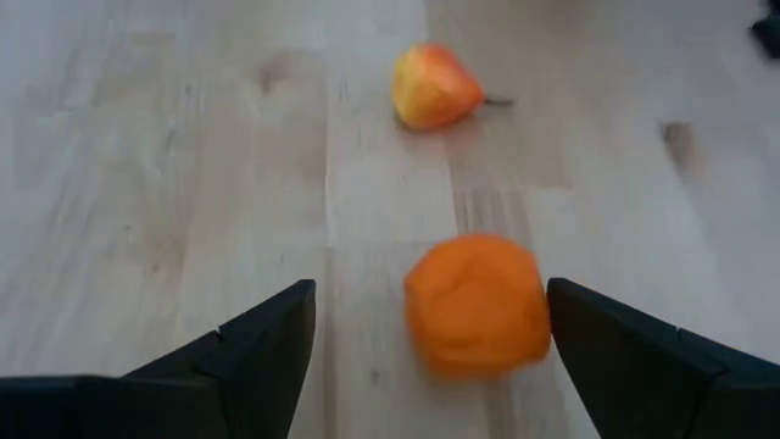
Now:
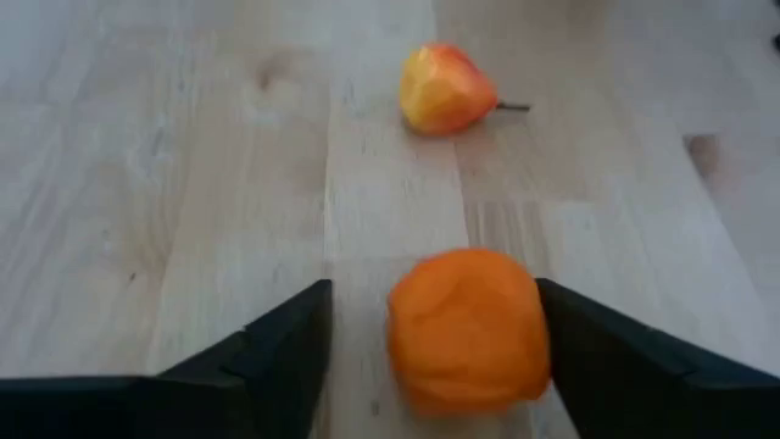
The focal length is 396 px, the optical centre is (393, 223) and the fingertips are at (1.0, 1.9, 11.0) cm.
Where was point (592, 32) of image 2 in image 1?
[575, 28]
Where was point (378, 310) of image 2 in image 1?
[377, 291]
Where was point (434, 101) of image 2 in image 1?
[422, 100]
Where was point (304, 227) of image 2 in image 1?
[308, 218]
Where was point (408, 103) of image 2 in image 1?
[400, 101]
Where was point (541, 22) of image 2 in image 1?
[526, 18]
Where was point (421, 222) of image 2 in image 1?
[413, 211]
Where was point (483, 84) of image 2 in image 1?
[468, 83]
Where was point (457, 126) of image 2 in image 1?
[445, 121]
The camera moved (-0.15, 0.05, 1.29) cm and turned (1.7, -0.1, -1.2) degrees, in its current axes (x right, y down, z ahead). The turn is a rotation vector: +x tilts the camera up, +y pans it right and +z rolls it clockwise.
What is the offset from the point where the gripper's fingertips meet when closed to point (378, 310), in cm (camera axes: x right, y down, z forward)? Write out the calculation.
Same point in image 1: (377, 291)
Lens distortion: small
Corrected for the turn = (377, 291) rotated by (-1.7, 0.1, 1.2) degrees = (376, 303)
Parallax in y = 303 - 310 = -7 px, too small to triangulate
Depth ≈ 11.6 cm
Right of the camera = (x - centre x) × depth / focal length = (378 - 393) × 11.6 / 396 = -0.4 cm
Down from the camera = (y - centre y) × depth / focal length = (310 - 223) × 11.6 / 396 = 2.5 cm
From the fingertips = (right, down, depth) - fingertips = (-0.4, 2.5, 11.6) - (1.0, 1.9, 11.0) = (-1.4, 0.6, 0.6) cm
Would closing now pinch that exact spot? yes
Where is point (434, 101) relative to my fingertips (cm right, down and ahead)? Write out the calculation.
Same point in image 1: (422, 100)
Lens distortion: small
Corrected for the turn = (422, 100) rotated by (-1.7, 0.1, 1.2) degrees = (425, 113)
Parallax in y = 113 - 101 = 12 px
Pixels from centre = 113 - 223 = -110 px
Depth = (focal length × move down - pixels from centre × move ahead) / parallax = (396 × 0.05 - (-110) × 1.29) / 12 = (19.8 - (-141.9)) / 12 = 161.7 / 12 = 13.5 cm
Right of the camera = (x - centre x) × depth / focal length = (434 - 393) × 13.5 / 396 = 1.4 cm
Down from the camera = (y - centre y) × depth / focal length = (101 - 223) × 13.5 / 396 = -4.2 cm
From the fingertips = (right, down, depth) - fingertips = (1.4, -4.2, 13.5) - (1.0, 1.9, 11.0) = (0.4, -6.1, 2.5) cm
Would closing now pinch that exact spot? no
